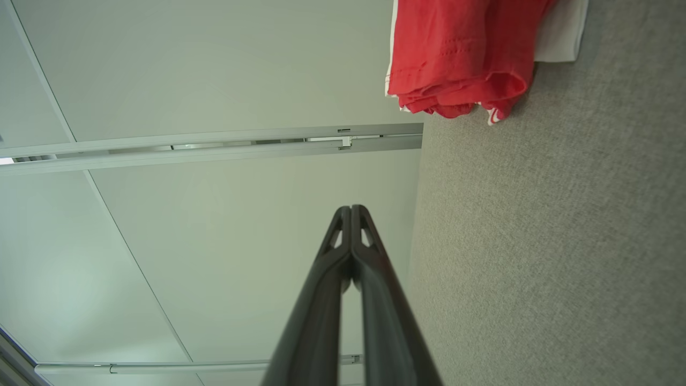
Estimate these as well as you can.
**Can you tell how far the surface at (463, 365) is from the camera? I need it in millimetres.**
Maybe 303 millimetres.

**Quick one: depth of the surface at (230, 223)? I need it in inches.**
I'd estimate 28.7 inches.

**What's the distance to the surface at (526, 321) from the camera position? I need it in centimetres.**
The depth is 19.5 centimetres.

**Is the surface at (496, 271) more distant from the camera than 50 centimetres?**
nope

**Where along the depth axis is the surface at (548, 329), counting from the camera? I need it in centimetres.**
Around 17.4 centimetres.

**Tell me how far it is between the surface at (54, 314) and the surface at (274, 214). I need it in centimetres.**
About 86.8 centimetres.

